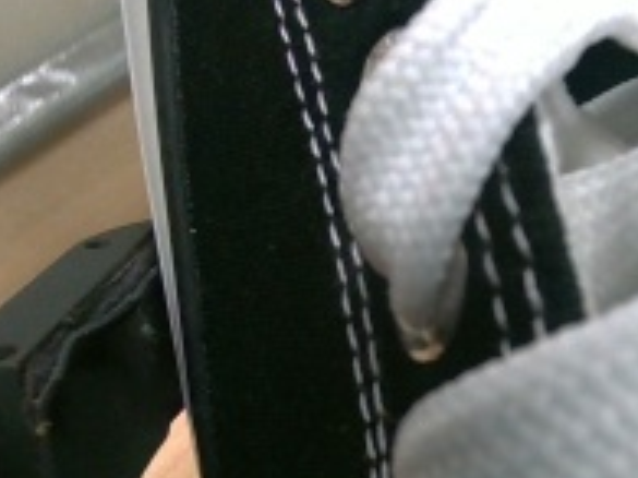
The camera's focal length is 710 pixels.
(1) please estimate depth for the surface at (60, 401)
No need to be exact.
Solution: Depth: 8 cm.
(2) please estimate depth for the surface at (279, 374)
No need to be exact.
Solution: Depth: 8 cm.
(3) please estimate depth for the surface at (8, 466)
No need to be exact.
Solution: Depth: 8 cm.
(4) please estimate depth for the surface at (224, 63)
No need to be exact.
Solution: Depth: 8 cm.
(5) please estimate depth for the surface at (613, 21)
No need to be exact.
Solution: Depth: 6 cm.
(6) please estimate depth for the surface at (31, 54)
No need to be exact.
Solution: Depth: 27 cm.
